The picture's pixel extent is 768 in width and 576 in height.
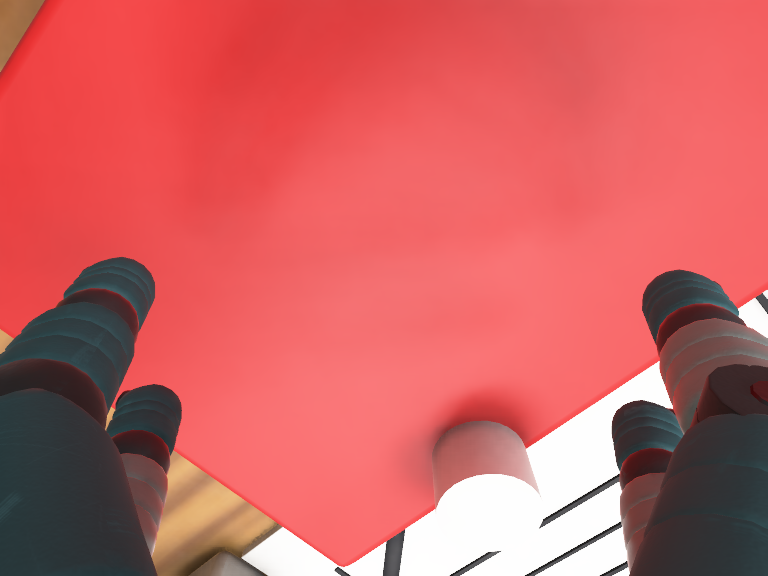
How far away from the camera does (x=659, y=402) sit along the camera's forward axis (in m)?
0.33

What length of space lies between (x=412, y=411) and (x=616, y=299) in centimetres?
9.8

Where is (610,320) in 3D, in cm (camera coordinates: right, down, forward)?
(9.2, 1.3, 20.0)

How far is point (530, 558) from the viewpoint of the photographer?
0.39 meters

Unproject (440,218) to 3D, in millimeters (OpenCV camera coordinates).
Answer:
(21, -26, 185)

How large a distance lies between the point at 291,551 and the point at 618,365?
1.021ft

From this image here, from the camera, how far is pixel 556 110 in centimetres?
16.8

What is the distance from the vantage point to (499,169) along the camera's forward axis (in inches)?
6.97

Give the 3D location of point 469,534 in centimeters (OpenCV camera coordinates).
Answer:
(3.5, 10.2, 20.3)

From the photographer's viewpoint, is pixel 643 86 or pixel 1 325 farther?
pixel 1 325

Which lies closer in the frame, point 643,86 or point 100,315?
point 100,315

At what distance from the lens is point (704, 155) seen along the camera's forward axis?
17.3 centimetres

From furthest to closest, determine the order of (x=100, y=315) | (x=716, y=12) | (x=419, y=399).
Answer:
(x=419, y=399) > (x=716, y=12) > (x=100, y=315)

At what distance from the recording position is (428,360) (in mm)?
211

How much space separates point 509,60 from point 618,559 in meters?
0.39

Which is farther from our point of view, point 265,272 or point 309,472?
point 309,472

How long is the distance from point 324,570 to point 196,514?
0.371 ft

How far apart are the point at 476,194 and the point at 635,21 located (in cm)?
7.2

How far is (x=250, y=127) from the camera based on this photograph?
174 mm

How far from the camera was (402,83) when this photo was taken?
0.17 metres

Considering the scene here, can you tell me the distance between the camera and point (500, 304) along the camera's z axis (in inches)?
7.83

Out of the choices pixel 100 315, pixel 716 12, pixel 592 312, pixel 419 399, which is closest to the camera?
pixel 100 315
